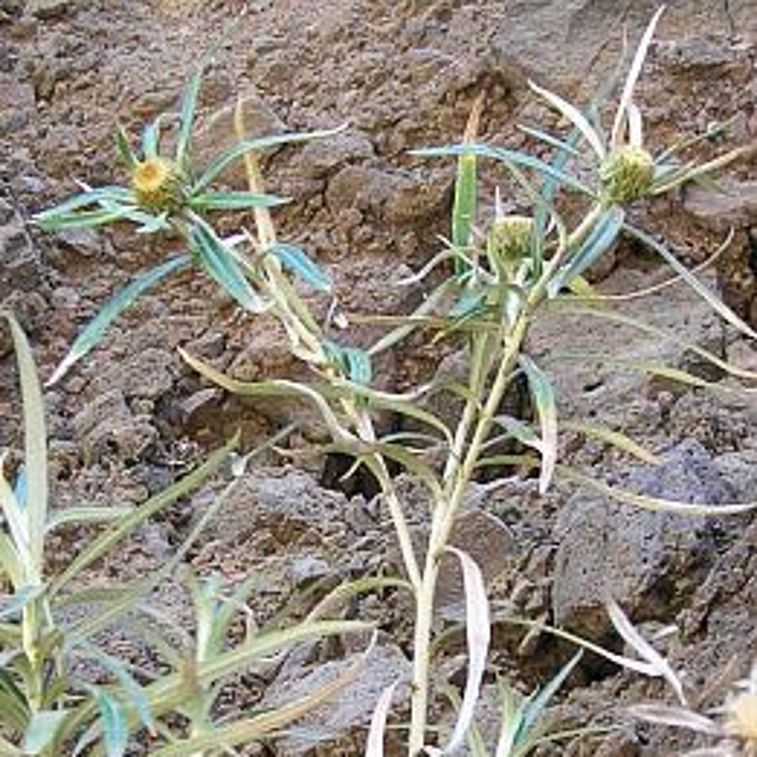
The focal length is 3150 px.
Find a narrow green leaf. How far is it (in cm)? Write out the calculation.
Location: (33, 448)
Edges: (13, 317), (36, 581)
Size in the image = sqrt((36 - 13)**2 + (581 - 317)**2) = 265 px
True size ~ 9.9 cm
Depth = focal length * true size / size in the image = 3150 * 9.9 / 265 = 117.7 cm
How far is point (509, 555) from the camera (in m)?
1.733
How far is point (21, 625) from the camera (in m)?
1.168
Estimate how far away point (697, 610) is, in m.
1.584
